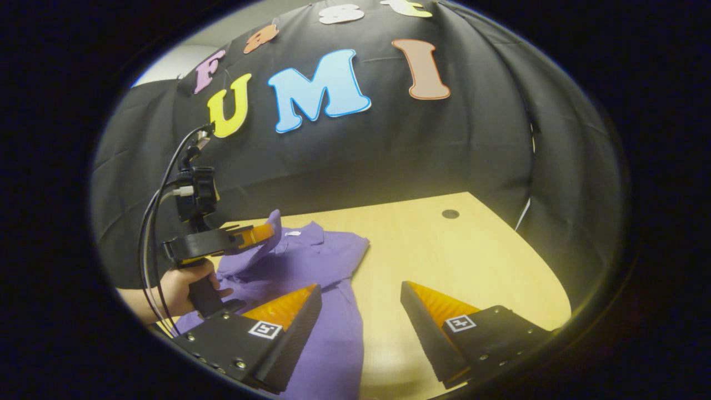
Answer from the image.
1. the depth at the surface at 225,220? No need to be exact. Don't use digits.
Seven hundred eighty-two millimetres
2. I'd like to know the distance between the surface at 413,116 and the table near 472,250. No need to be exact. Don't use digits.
Four hundred seventy-four millimetres
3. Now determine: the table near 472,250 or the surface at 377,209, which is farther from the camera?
The surface at 377,209
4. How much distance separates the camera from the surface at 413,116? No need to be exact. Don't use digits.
Four hundred eighty-eight millimetres
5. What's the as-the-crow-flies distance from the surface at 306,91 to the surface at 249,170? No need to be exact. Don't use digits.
Four hundred sixteen millimetres
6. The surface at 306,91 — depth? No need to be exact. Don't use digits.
Four hundred sixty-six millimetres
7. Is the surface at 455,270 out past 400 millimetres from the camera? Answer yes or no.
No
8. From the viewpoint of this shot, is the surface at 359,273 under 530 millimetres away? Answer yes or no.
Yes
